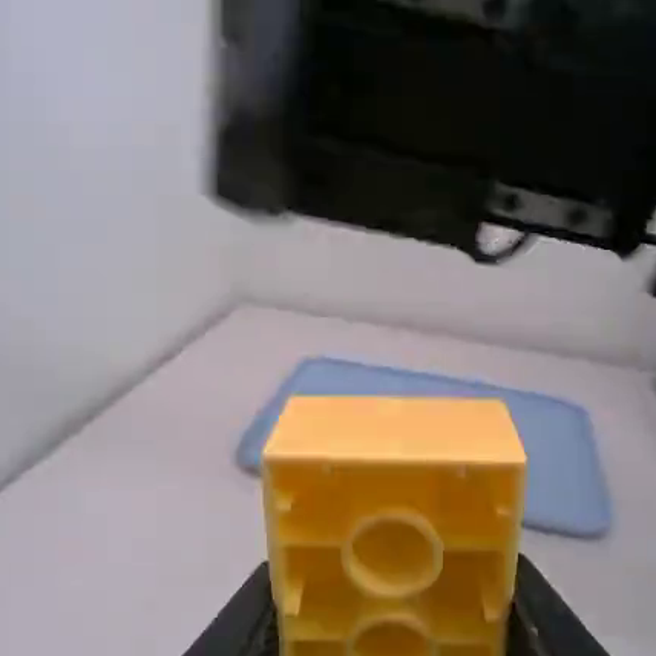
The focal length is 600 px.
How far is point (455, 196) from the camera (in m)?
0.152
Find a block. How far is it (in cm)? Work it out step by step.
Location: (396, 492)
Edge pixels: (270, 565), (514, 565)
Size in pixels = 514 - 270 = 244 px
True size ~ 3.0 cm
Depth = focal length * true size / size in pixels = 600 * 3.0 / 244 = 7.4 cm
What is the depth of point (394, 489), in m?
0.071
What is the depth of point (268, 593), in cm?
7.9
